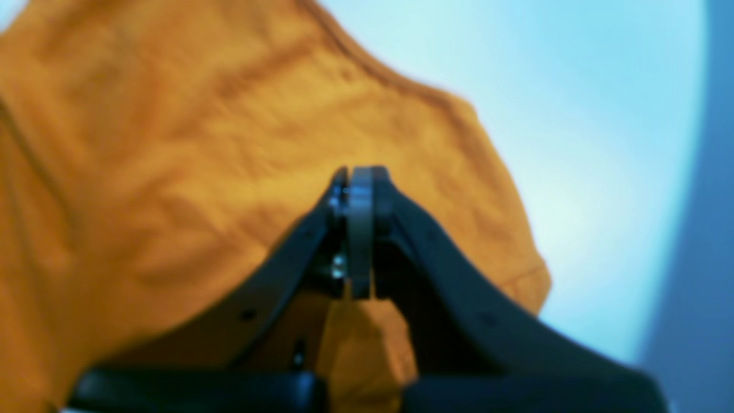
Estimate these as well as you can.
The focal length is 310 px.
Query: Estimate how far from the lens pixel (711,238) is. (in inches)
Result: roughly 5.8 in
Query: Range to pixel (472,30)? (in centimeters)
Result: roughly 18.0 cm
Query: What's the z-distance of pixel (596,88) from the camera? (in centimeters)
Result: roughly 16.8 cm
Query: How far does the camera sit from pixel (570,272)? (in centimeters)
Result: roughly 14.5 cm
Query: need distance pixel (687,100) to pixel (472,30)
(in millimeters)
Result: roughly 120 mm
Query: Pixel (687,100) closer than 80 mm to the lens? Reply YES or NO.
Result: NO
